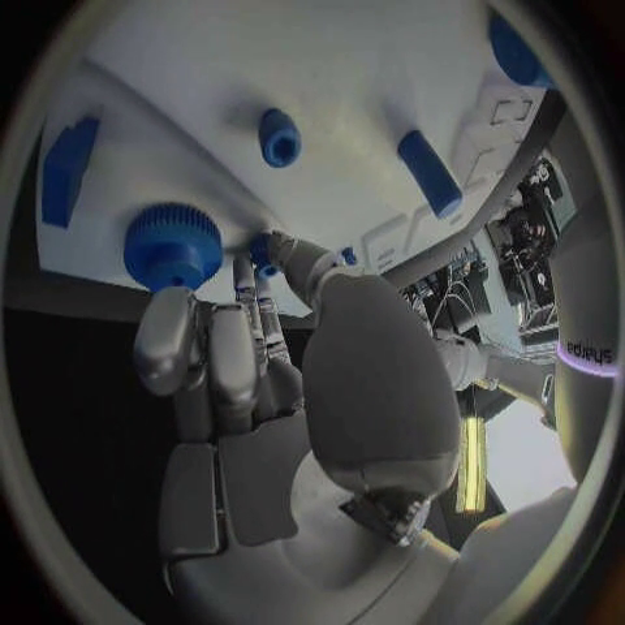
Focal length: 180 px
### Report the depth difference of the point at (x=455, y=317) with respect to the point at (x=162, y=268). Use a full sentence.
The camera's distance to the point at (x=455, y=317) is greater than its distance to the point at (x=162, y=268) by 68.0 cm.

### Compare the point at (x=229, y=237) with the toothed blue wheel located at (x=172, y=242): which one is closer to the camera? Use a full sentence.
The point at (x=229, y=237) and the toothed blue wheel located at (x=172, y=242) differ in depth, and the closer of them is the toothed blue wheel located at (x=172, y=242).

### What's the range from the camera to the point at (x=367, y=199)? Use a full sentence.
Looking through the camera, the point at (x=367, y=199) is about 12.2 cm away.

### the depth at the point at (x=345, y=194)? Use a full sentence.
Looking through the camera, the point at (x=345, y=194) is about 11.0 cm away.

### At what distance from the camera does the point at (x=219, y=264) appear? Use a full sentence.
The photo places the point at (x=219, y=264) at a depth of 10.6 cm.

